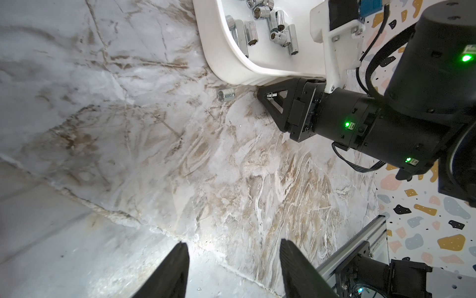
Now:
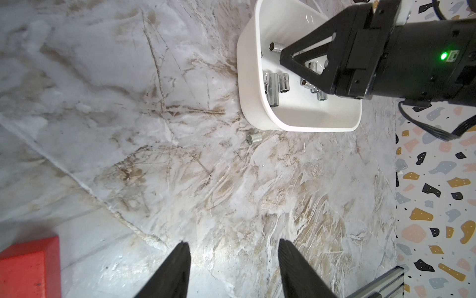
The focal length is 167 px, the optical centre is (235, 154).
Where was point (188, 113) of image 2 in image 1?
[142, 66]
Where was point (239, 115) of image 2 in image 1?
[205, 69]
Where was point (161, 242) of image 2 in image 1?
[131, 218]
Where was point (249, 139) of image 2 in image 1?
[221, 96]
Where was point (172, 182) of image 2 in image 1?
[134, 148]
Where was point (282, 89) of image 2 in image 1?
[250, 40]
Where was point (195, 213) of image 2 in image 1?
[169, 182]
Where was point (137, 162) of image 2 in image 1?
[82, 126]
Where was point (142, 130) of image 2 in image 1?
[82, 86]
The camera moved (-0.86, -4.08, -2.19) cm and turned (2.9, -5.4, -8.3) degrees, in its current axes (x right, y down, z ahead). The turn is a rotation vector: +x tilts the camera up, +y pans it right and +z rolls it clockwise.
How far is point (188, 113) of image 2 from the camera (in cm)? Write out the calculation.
Same point in image 1: (142, 66)
Lens distortion: small, but non-square pixels can throw off triangulation
Depth by eye ≈ 20.9 cm
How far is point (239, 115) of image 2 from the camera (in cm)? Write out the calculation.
Same point in image 1: (205, 69)
Lens distortion: small, but non-square pixels can throw off triangulation
Depth by eye ≈ 24.6 cm
